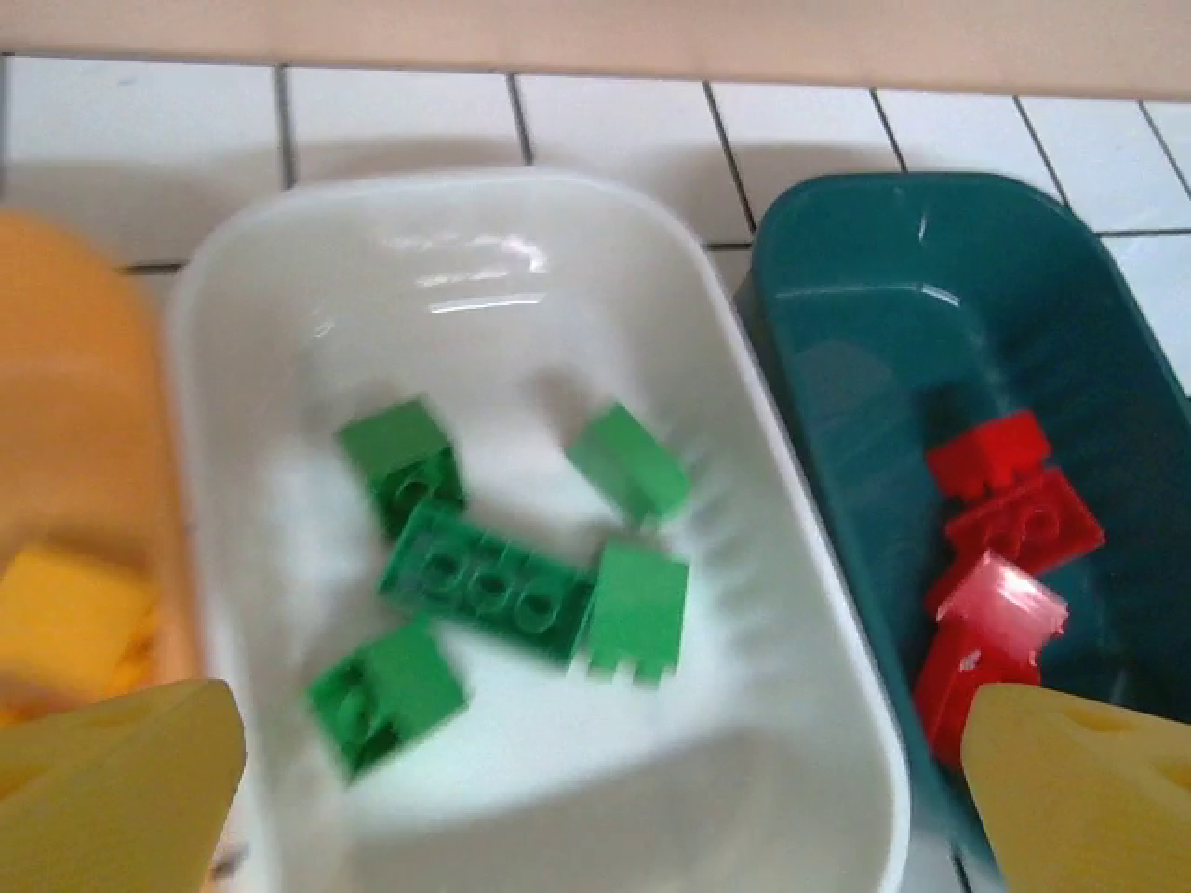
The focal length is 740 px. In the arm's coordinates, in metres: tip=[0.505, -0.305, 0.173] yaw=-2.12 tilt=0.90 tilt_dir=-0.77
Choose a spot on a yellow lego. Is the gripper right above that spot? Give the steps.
Yellow lego: pixel (66, 614)
Spot straight below the gripper: (466, 746)
Gap right in the image ≈ -0.115 m
Gap up in the image ≈ 0.031 m
Image right, in the arm's axes = (cos(yaw), sin(yaw)) = (cos(-2.12), sin(-2.12)) = (-0.522, -0.853)
Image up, in the arm's axes = (-sin(yaw), cos(yaw)) = (0.853, -0.522)
Move = gap right * image right + gap up * image up = -0.115 * (-0.522, -0.853) + 0.031 * (0.853, -0.522) = (0.086, 0.082) m
Target = tip + move = (0.505, -0.305) + (0.086, 0.082) = (0.591, -0.223) m
Distance to move = sqrt(0.086^2 + 0.082^2) = 0.119 m
Lined up (within 0.02 m)? 0.119 >= 0.02, so no
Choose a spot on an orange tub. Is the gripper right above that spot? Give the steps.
Orange tub: pixel (75, 373)
Spot straight below the gripper: (466, 746)
Gap right in the image ≈ -0.135 m
Gap up in the image ≈ 0.109 m
Image right, in the arm's axes = (cos(yaw), sin(yaw)) = (cos(-2.12), sin(-2.12)) = (-0.522, -0.853)
Image up, in the arm's axes = (-sin(yaw), cos(yaw)) = (0.853, -0.522)
Move = gap right * image right + gap up * image up = -0.135 * (-0.522, -0.853) + 0.109 * (0.853, -0.522) = (0.163, 0.058) m
Target = tip + move = (0.505, -0.305) + (0.163, 0.058) = (0.668, -0.247) m
Distance to move = sqrt(0.163^2 + 0.058^2) = 0.173 m
Lined up (within 0.02 m)? 0.173 >= 0.02, so no
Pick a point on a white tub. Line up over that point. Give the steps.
White tub: pixel (484, 298)
Spot straight below the gripper: (466, 746)
Gap right in the image ≈ -0.006 m (measured in the arm's xy plane; from this camera angle, the point appears right of the landing spot)
Gap up in the image ≈ 0.158 m
Image right, in the arm's axes = (cos(yaw), sin(yaw)) = (cos(-2.12), sin(-2.12)) = (-0.522, -0.853)
Image up, in the arm's axes = (-sin(yaw), cos(yaw)) = (0.853, -0.522)
Move = gap right * image right + gap up * image up = -0.006 * (-0.522, -0.853) + 0.158 * (0.853, -0.522) = (0.138, -0.077) m
Target = tip + move = (0.505, -0.305) + (0.138, -0.077) = (0.643, -0.382) m
Distance to move = sqrt(0.138^2 + (-0.077)^2) = 0.158 m
Already lined up (within 0.02 m)? 0.158 >= 0.02, so no
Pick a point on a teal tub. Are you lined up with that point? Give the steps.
Teal tub: pixel (875, 335)
Spot straight below the gripper: (466, 746)
Gap right in the image ≈ 0.167 m
Gap up in the image ≈ 0.171 m
Image right, in the arm's axes = (cos(yaw), sin(yaw)) = (cos(-2.12), sin(-2.12)) = (-0.522, -0.853)
Image up, in the arm's axes = (-sin(yaw), cos(yaw)) = (0.853, -0.522)
Move = gap right * image right + gap up * image up = 0.167 * (-0.522, -0.853) + 0.171 * (0.853, -0.522) = (0.059, -0.232) m
Target = tip + move = (0.505, -0.305) + (0.059, -0.232) = (0.564, -0.537) m
Distance to move = sqrt(0.059^2 + (-0.232)^2) = 0.239 m
Lined up (within 0.02 m)? 0.239 >= 0.02, so no
